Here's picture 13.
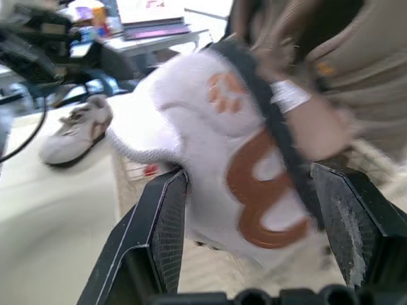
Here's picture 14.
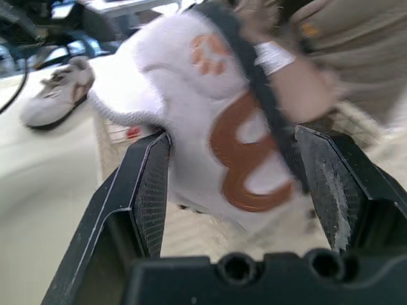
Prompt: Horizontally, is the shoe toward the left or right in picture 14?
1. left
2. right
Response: 1.

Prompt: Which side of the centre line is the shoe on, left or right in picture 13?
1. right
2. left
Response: 2.

